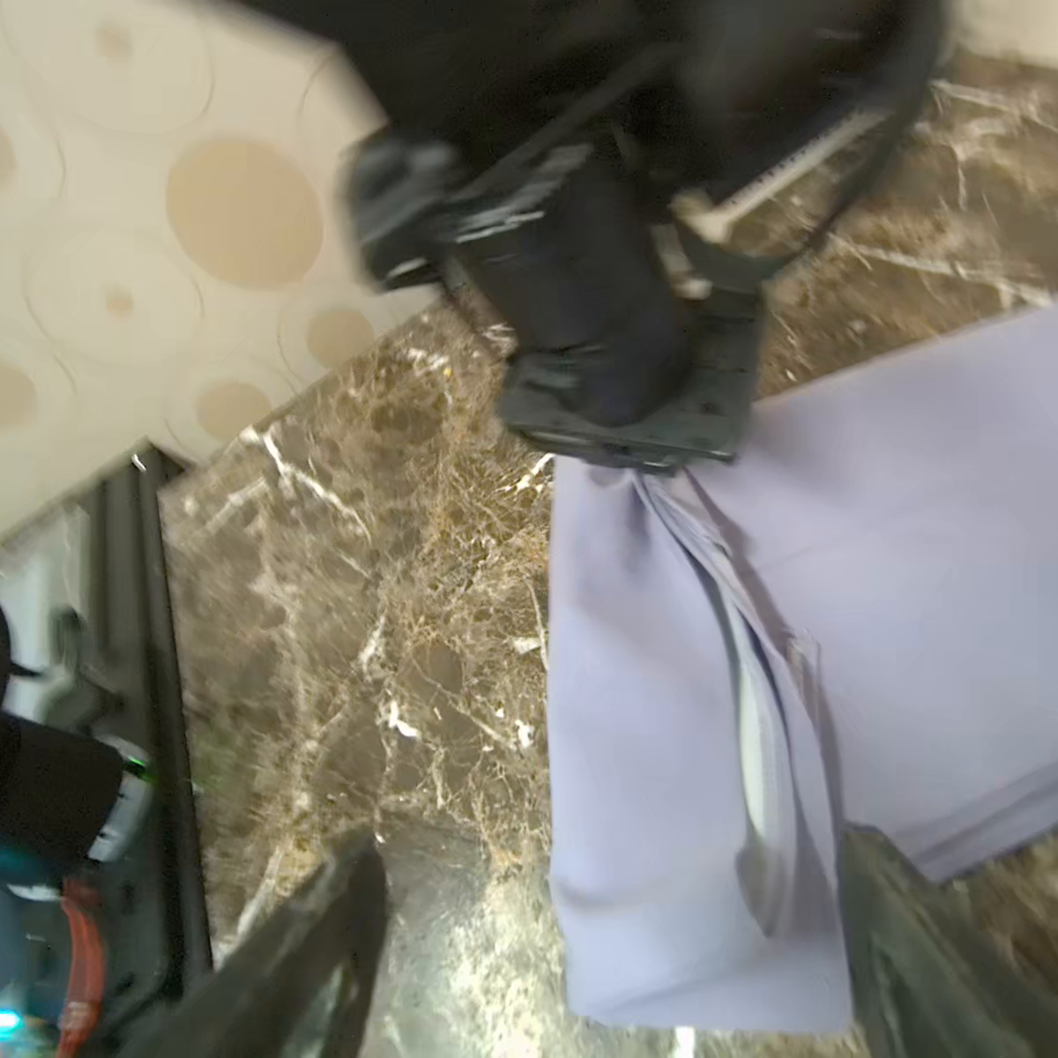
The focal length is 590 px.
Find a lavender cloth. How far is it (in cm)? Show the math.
Pixel: (1010, 560)
Opposite edges: (852, 370), (1011, 847)
Size in pixels = √((1011 − 852)² + (847 − 370)²) = 503 px
Physical size ≈ 22.0 cm
Distance = focal length × physical size ÷ size in pixels = 590 × 22.0 ÷ 503 = 25.8 cm
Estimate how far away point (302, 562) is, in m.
0.376
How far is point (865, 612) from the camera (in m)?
0.260
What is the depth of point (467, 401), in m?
0.416
